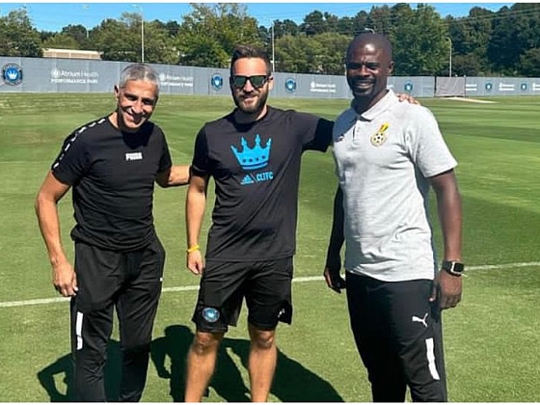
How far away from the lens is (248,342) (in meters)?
5.67

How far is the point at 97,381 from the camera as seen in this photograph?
13.3ft

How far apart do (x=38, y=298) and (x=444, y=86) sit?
2727 inches

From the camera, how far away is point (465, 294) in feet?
22.3

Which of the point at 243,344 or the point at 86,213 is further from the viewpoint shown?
the point at 243,344

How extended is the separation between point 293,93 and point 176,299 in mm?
53319

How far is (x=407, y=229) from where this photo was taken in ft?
11.5

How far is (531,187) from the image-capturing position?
43.1 feet

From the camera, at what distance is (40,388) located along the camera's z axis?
15.5ft

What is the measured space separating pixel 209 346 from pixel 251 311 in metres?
0.29

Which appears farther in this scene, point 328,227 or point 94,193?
point 328,227

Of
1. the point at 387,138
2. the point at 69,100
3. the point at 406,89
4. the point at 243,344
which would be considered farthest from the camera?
the point at 406,89

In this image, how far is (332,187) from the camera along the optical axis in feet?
42.9

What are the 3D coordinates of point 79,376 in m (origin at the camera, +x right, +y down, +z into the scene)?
(-0.99, 0.91, 4.04)

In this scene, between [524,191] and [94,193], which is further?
[524,191]

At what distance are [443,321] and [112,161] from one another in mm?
3212

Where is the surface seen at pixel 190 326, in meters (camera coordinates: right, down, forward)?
(-0.62, 0.97, 6.05)

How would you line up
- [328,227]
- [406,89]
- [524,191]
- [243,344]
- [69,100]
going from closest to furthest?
[243,344] → [328,227] → [524,191] → [69,100] → [406,89]

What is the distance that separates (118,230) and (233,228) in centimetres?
60

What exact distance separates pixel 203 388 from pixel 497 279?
155 inches

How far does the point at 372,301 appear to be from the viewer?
3.63m

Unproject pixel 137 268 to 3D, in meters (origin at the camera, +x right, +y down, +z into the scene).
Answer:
(-0.70, 0.35, 4.08)

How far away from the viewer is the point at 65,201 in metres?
12.0
